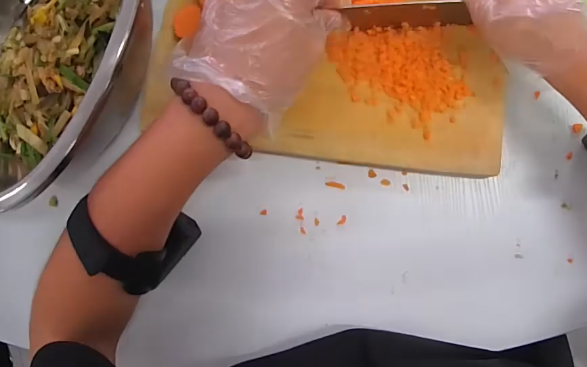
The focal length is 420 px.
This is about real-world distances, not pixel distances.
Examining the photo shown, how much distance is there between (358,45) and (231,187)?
161 mm

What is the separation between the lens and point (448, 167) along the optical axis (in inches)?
12.60

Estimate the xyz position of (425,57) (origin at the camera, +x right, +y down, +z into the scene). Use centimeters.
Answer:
(10.7, -10.4, 32.0)

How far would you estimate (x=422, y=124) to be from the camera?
32.3cm

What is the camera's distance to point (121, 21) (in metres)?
0.240

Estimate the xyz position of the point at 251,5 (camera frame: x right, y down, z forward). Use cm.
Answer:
(-2.9, -10.3, 23.2)

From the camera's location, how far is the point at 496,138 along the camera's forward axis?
0.319m

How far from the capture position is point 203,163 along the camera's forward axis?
25.0 cm

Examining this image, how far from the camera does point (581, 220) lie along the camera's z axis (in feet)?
1.060

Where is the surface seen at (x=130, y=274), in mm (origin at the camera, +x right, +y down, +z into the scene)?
(-115, 63, 267)

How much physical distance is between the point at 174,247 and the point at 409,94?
227 millimetres

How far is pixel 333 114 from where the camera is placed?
331 millimetres

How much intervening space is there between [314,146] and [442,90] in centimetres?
11.6

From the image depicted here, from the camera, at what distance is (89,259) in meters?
0.242

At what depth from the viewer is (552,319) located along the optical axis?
1.057ft
